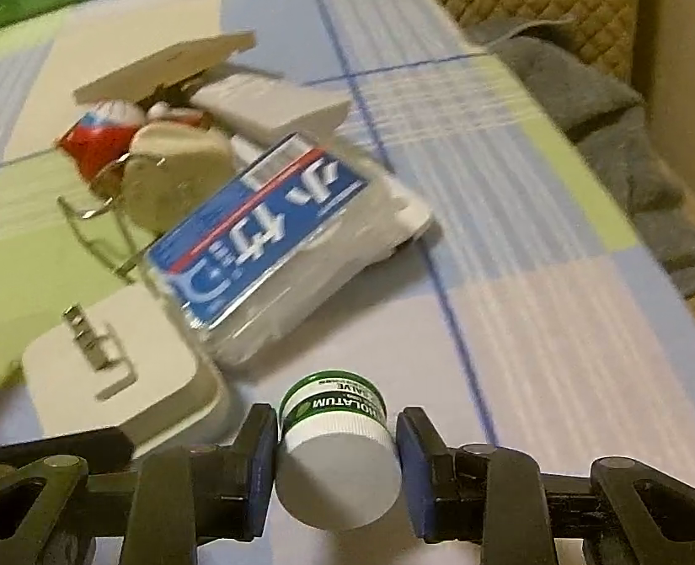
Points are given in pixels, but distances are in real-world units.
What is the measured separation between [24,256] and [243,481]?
9.47 inches

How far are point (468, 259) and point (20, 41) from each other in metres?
0.451

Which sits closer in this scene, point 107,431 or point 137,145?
point 107,431

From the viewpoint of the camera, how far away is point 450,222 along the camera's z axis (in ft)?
0.877

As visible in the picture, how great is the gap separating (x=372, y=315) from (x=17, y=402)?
0.147m

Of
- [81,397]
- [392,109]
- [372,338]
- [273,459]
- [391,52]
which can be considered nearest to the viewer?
[273,459]

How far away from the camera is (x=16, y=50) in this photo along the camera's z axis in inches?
18.16

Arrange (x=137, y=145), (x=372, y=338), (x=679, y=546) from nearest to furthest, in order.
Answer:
(x=679, y=546) < (x=372, y=338) < (x=137, y=145)

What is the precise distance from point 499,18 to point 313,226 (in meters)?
0.641

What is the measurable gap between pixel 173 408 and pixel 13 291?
13.5 cm

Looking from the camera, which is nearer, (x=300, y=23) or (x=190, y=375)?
(x=190, y=375)

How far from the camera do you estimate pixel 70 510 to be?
7.8 cm

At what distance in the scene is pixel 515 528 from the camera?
0.074m

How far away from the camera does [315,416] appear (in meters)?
0.127

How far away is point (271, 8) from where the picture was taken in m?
0.440

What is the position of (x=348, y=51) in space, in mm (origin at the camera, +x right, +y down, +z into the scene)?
(1, -145, 379)

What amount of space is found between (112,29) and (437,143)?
1.015 feet

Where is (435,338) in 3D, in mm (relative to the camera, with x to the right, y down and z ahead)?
(32, 21, 227)

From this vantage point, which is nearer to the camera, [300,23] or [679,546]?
[679,546]

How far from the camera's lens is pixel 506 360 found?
217 millimetres

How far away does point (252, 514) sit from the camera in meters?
0.096

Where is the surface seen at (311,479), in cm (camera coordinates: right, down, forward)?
(-0.7, 3.9, 12.0)

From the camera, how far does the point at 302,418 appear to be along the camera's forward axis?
12.9 cm
